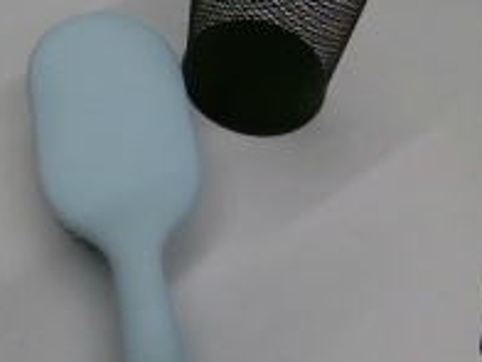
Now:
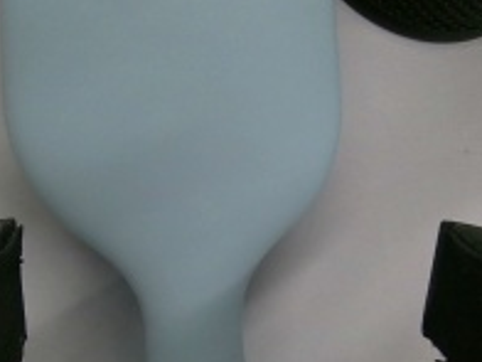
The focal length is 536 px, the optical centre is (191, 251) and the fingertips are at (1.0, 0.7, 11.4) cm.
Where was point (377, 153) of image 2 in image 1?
[237, 196]
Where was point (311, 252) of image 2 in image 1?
[205, 250]
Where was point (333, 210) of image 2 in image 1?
[214, 229]
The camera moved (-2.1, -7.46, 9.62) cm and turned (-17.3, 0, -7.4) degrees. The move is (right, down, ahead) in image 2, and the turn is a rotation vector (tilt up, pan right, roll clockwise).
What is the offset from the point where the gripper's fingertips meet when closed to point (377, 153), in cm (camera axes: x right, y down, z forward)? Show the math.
Same point in image 1: (237, 196)
Lens distortion: small
With the camera's turn undone = (237, 196) rotated by (17.3, 0, 7.4) degrees = (259, 29)
Shift in y = 29 - 153 = -124 px
Pixels from centre = 29 - 251 = -222 px
Depth = (focal length × move down - pixels from centre × move ahead) / shift = (536 × (-7.46) - (-222) × 9.62) / (-124) = (-3998.56 - (-2135.64)) / (-124) = -1862.92 / (-124) = 15.0 cm
Right of the camera = (x - centre x) × depth / focal length = (377 - 191) × 15.0 / 536 = 5.2 cm
Down from the camera = (y - centre y) × depth / focal length = (153 - 251) × 15.0 / 536 = -2.7 cm
From the fingertips = (right, down, depth) - fingertips = (5.2, -2.7, 15.0) - (1.0, 0.7, 11.4) = (4.2, -3.4, 3.6) cm
If I closed now, would that point be between the fingertips? no
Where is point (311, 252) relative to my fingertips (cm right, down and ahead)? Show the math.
Same point in image 1: (205, 250)
Lens distortion: small
With the camera's turn undone = (205, 250) rotated by (17.3, 0, 7.4) degrees = (217, 85)
Shift in y = 85 - 252 = -167 px
Pixels from centre = 85 - 251 = -166 px
Depth = (focal length × move down - pixels from centre × move ahead) / shift = (536 × (-7.46) - (-166) × 9.62) / (-167) = (-3998.56 - (-1596.92)) / (-167) = -2401.64 / (-167) = 14.4 cm
Right of the camera = (x - centre x) × depth / focal length = (311 - 191) × 14.4 / 536 = 3.2 cm
Down from the camera = (y - centre y) × depth / focal length = (252 - 251) × 14.4 / 536 = 0.0 cm
From the fingertips = (right, down, depth) - fingertips = (3.2, 0.0, 14.4) - (1.0, 0.7, 11.4) = (2.2, -0.7, 3.0) cm
If I closed now, would that point be between the fingertips? no
